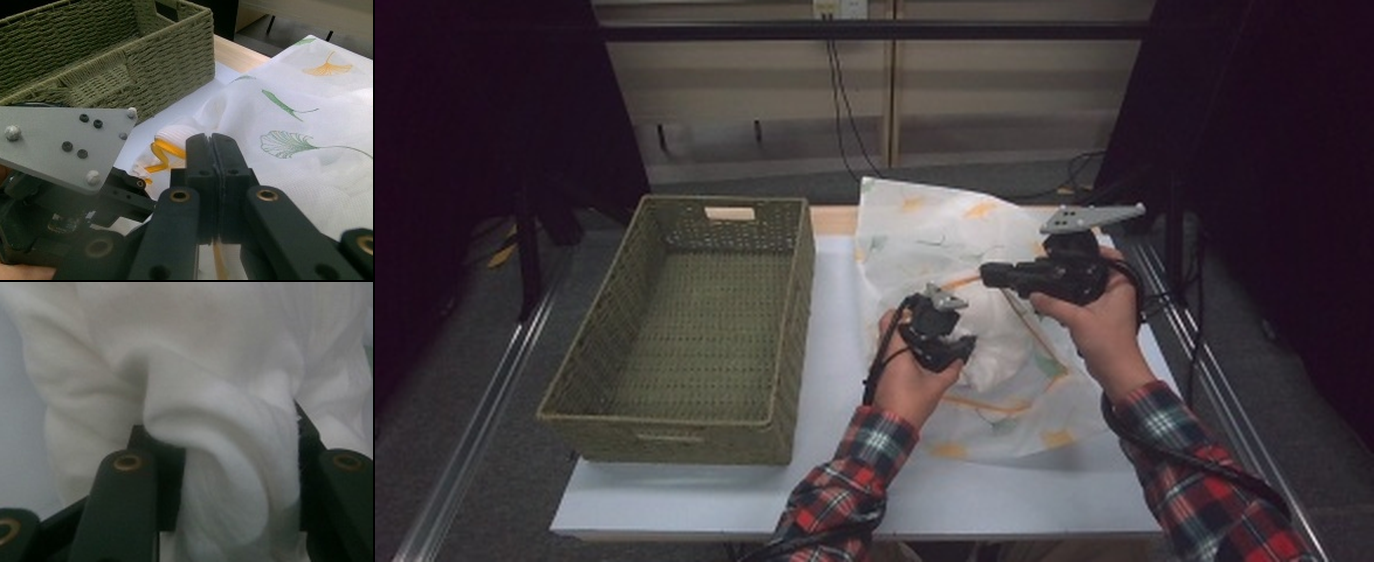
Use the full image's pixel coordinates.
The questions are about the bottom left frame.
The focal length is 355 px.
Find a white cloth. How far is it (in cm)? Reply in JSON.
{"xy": [181, 336], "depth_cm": 8.5}
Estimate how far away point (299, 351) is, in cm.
9.2
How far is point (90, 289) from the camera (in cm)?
8.8
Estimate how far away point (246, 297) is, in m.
0.084
